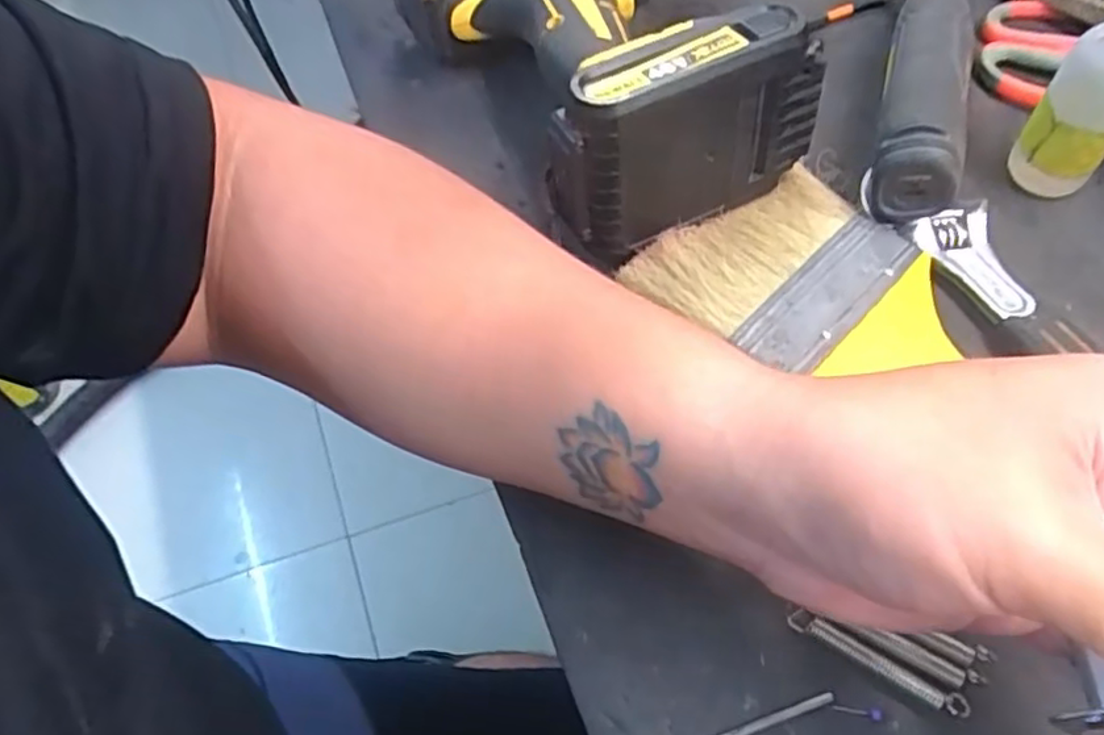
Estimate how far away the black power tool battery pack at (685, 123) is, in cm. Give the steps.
Opposite edges: (548, 189), (823, 49)
Physical size ≈ 12.5 cm
Apparent size = √((823 − 548)² + (189 − 49)²) = 309 px
Focal length ≈ 750 px
Depth = focal length × physical size ÷ apparent size = 750 × 12.5 ÷ 309 = 30.3 cm
